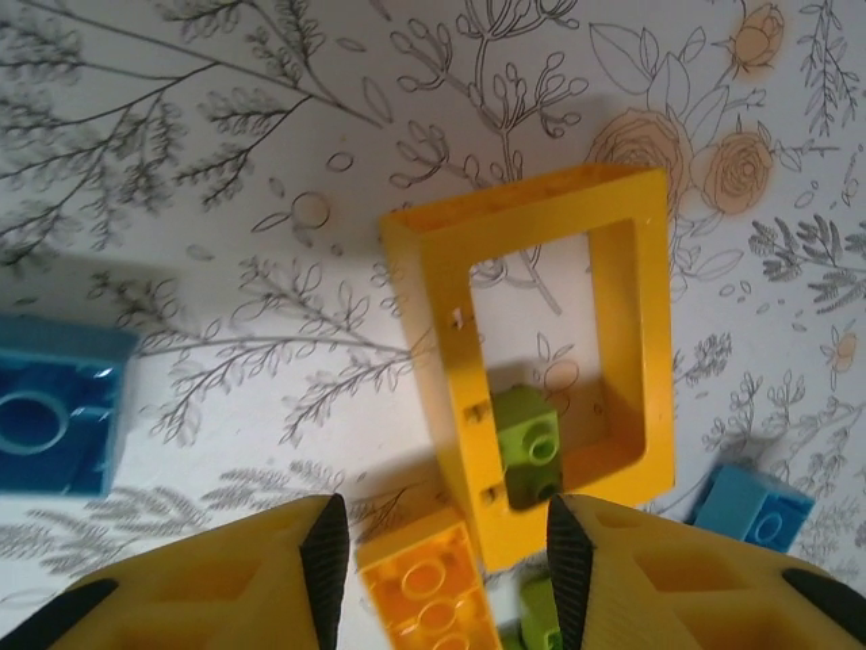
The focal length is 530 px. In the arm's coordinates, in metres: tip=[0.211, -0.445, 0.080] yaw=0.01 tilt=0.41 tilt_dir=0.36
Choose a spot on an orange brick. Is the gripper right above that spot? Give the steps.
Orange brick: pixel (426, 584)
Spot straight below the gripper: (362, 386)
Gap right in the picture ≈ 0.010 m
Gap up in the picture ≈ -0.058 m
Picture right, in the arm's axes = (cos(yaw), sin(yaw)) = (cos(0.01), sin(0.01)) = (1.000, 0.010)
Picture up, in the arm's axes = (-sin(yaw), cos(yaw)) = (-0.010, 1.000)
Move = gap right × picture right + gap up × picture up = 0.010 × (1.000, 0.010) + (-0.058) × (-0.010, 1.000) = (0.011, -0.058) m
Goal = tip + move = (0.211, -0.445) + (0.011, -0.058) = (0.222, -0.503) m
Distance to move = √(0.011² + (-0.058)²) = 0.059 m
Lined up (within 0.02 m)? 0.059 ≥ 0.02, so no
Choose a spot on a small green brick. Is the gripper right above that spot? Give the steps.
Small green brick: pixel (531, 448)
Spot straight below the gripper: (362, 386)
Gap right in the picture ≈ 0.041 m
Gap up in the picture ≈ -0.017 m
Picture right, in the arm's axes = (cos(yaw), sin(yaw)) = (cos(0.01), sin(0.01)) = (1.000, 0.010)
Picture up, in the arm's axes = (-sin(yaw), cos(yaw)) = (-0.010, 1.000)
Move = gap right × picture right + gap up × picture up = 0.041 × (1.000, 0.010) + (-0.017) × (-0.010, 1.000) = (0.041, -0.017) m
Goal = tip + move = (0.211, -0.445) + (0.041, -0.017) = (0.252, -0.462) m
Distance to move = √(0.041² + (-0.017)²) = 0.044 m
Lined up (within 0.02 m)? 0.044 ≥ 0.02, so no
